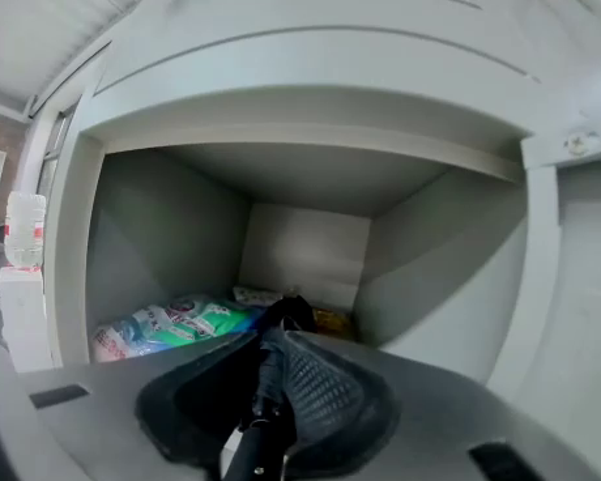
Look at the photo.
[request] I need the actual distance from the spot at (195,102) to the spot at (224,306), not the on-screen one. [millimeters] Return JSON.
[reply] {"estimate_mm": 232}
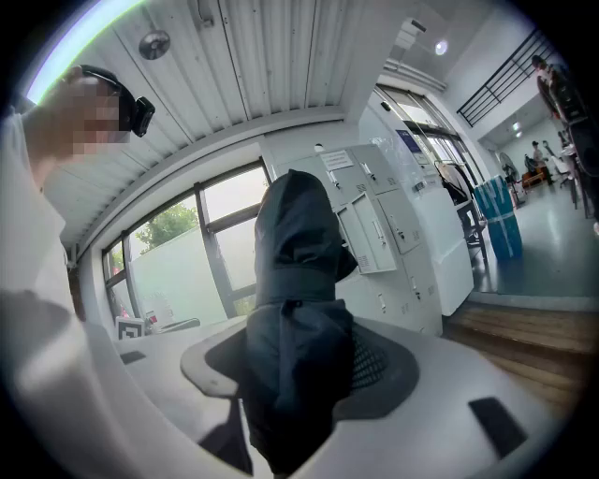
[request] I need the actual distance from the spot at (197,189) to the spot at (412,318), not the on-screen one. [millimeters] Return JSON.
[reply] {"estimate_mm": 2535}
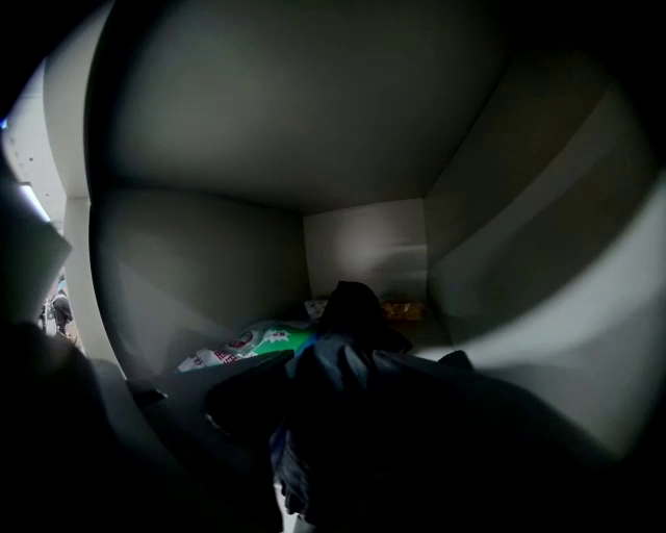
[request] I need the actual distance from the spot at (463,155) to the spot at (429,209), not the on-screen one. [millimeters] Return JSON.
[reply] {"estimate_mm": 146}
